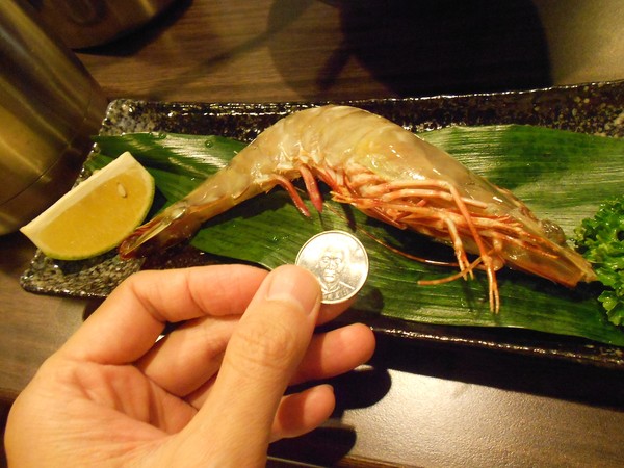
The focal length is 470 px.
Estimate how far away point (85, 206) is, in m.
0.211
